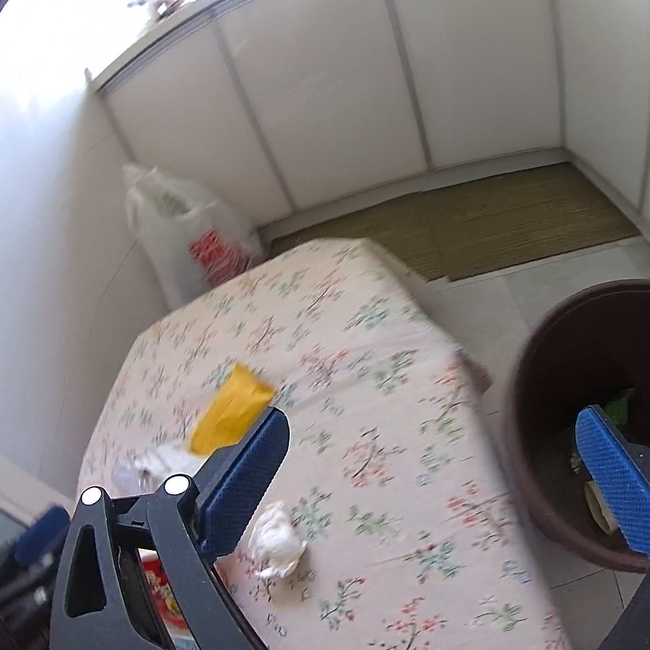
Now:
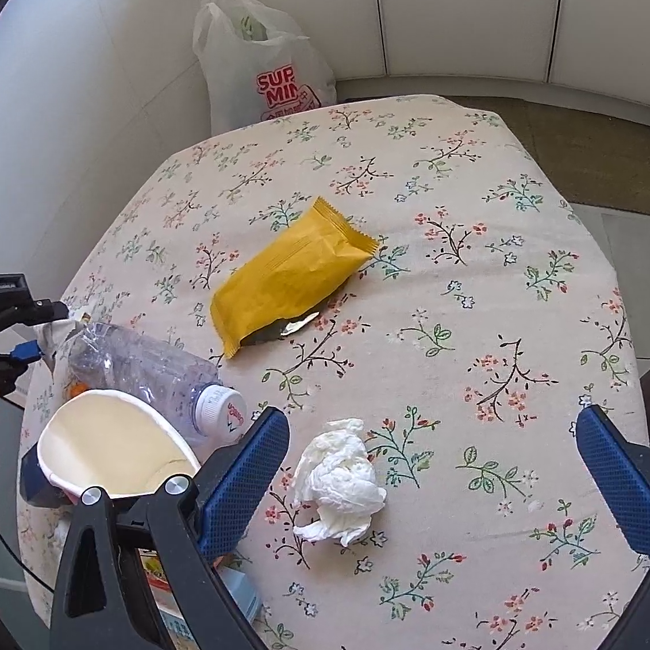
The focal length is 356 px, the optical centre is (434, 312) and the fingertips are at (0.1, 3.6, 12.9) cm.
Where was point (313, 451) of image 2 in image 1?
[259, 524]
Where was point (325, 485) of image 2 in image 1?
[262, 541]
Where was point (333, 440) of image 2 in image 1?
[268, 515]
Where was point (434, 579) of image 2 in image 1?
[350, 597]
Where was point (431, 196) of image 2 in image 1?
[310, 338]
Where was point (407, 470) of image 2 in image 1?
[318, 528]
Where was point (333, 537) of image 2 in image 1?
[277, 574]
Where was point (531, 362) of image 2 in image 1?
[385, 441]
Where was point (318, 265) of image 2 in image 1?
[243, 410]
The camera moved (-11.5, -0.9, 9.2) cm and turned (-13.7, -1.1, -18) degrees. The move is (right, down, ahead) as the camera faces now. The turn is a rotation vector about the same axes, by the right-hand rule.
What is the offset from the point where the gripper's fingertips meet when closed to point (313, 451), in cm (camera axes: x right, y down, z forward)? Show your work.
Same point in image 1: (259, 524)
Lens distortion: too large to triangulate
Estimated depth ≈ 17.0 cm
Right of the camera ≈ -6.4 cm
Down from the camera ≈ 7.3 cm
Offset = (right, down, depth) - fingertips = (-6.4, 7.3, 17.0) - (0.1, 3.6, 12.9) = (-6.5, 3.7, 4.1) cm
Would the fingertips close on that exact spot? no
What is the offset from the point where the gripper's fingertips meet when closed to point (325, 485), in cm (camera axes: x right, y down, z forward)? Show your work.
Same point in image 1: (262, 541)
Lens distortion: too large to triangulate
Estimated depth ≈ 14.9 cm
Right of the camera ≈ -5.2 cm
Down from the camera ≈ 8.2 cm
Offset = (right, down, depth) - fingertips = (-5.2, 8.2, 14.9) - (0.1, 3.6, 12.9) = (-5.3, 4.6, 2.0) cm
Would the fingertips close on that exact spot? no
